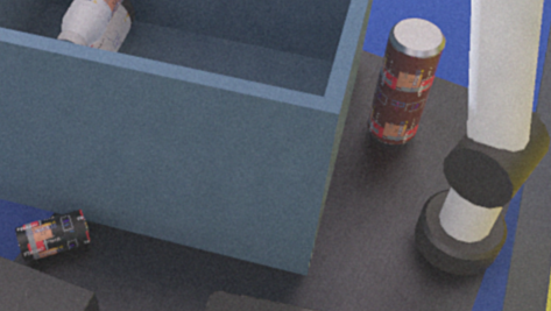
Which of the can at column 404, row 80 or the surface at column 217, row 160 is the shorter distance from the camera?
The surface at column 217, row 160
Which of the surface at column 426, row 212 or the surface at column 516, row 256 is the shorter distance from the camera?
The surface at column 426, row 212
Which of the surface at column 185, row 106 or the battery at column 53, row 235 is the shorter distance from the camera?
The surface at column 185, row 106
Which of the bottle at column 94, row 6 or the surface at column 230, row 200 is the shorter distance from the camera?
The surface at column 230, row 200
